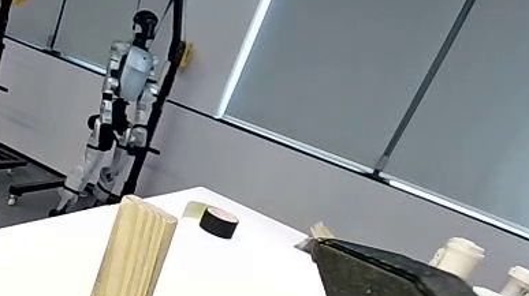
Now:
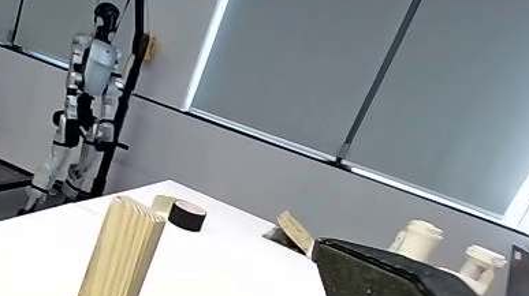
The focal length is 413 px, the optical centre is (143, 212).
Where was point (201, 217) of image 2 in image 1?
[233, 225]
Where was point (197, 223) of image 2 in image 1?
[229, 230]
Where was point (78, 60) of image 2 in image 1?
[115, 66]
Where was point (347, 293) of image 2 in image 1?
on the gripper
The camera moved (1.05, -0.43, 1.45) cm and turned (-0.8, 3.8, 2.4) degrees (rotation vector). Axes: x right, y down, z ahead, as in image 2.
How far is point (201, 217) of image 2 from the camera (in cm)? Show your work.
Match in image 1: (233, 225)
Lens distortion: small
Corrected for the turn = (233, 225) rotated by (0.8, -3.8, -2.4) degrees = (205, 216)
Disparity in x = 205 − 201 = 4 px, too small to triangulate
Depth by eye ≈ 99.8 cm
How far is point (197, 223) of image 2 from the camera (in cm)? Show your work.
Match in image 1: (229, 230)
Lens distortion: small
Corrected for the turn = (229, 230) rotated by (0.8, -3.8, -2.4) degrees = (201, 221)
Disparity in x = 201 − 197 = 4 px, too small to triangulate
Depth by eye ≈ 99.9 cm
